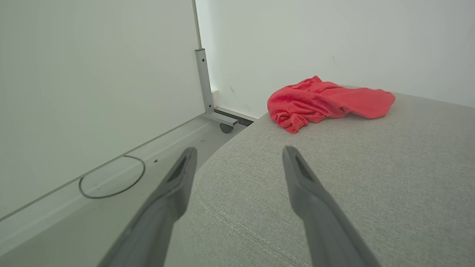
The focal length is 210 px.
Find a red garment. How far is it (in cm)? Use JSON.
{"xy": [312, 101], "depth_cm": 37.6}
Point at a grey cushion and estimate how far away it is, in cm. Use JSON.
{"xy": [415, 167], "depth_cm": 26.5}
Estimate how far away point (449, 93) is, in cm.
54.2
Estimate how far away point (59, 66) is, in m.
0.58
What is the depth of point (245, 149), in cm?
35.8
